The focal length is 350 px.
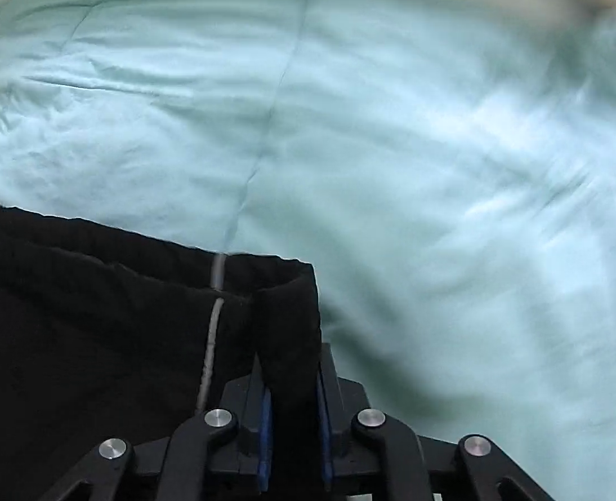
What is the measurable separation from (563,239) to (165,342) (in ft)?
1.062

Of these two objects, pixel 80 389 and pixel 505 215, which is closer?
pixel 80 389

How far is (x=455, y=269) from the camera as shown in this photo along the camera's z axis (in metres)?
0.231

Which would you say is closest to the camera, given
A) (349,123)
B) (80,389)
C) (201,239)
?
(80,389)

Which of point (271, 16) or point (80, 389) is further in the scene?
point (271, 16)

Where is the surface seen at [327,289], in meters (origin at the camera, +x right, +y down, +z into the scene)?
(0.013, 0.025, 0.218)

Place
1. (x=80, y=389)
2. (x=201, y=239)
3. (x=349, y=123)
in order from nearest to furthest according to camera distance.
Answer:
(x=80, y=389) → (x=201, y=239) → (x=349, y=123)

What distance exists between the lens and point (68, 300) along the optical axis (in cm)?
16.9

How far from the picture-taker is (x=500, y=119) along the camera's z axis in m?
0.321

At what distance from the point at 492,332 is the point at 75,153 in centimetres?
37.0

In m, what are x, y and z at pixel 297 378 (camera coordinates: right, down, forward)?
(-0.003, 0.038, 0.099)

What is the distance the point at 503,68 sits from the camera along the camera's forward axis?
0.342m

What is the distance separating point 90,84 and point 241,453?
403 millimetres

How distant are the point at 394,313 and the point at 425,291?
0.028 m

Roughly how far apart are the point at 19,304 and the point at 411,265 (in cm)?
27.0

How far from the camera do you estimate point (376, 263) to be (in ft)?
0.753

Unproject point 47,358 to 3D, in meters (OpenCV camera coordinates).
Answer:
(-0.154, 0.064, 0.156)

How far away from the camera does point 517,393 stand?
18.7 cm

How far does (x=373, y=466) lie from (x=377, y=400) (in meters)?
0.126

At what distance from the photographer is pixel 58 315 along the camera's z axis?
0.169 m

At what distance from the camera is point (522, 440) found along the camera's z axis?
0.170 m

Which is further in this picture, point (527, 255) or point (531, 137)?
point (531, 137)

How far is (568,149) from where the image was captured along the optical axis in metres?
0.300
